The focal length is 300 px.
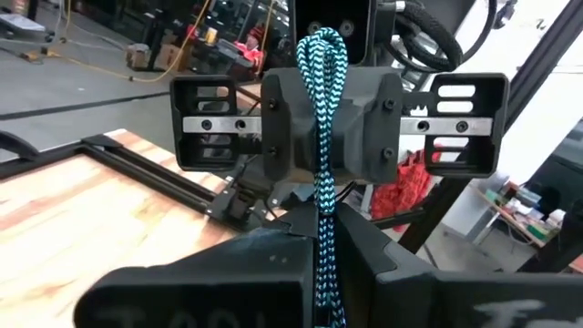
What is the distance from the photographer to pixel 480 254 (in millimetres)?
4076

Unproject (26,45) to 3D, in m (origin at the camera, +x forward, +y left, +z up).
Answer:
(3.257, 2.980, 1.356)

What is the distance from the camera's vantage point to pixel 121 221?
533 mm

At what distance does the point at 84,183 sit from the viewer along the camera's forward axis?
570 mm

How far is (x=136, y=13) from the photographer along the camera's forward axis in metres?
4.538

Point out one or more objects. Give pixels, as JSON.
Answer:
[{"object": "cable", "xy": [322, 156]}]

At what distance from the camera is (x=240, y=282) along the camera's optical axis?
3.5cm

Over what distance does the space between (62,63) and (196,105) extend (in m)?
4.161

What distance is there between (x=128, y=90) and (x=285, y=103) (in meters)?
3.961

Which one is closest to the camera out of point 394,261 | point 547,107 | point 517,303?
point 517,303

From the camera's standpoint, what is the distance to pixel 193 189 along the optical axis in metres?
0.703

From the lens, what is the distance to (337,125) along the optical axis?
0.331ft

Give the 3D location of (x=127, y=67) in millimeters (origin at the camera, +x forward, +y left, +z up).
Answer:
(4149, 2372, 1404)

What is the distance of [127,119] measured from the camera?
286.3 cm

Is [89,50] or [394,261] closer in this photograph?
[394,261]

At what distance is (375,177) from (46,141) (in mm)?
2585

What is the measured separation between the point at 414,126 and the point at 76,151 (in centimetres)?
71.4

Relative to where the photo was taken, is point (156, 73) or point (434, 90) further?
point (156, 73)
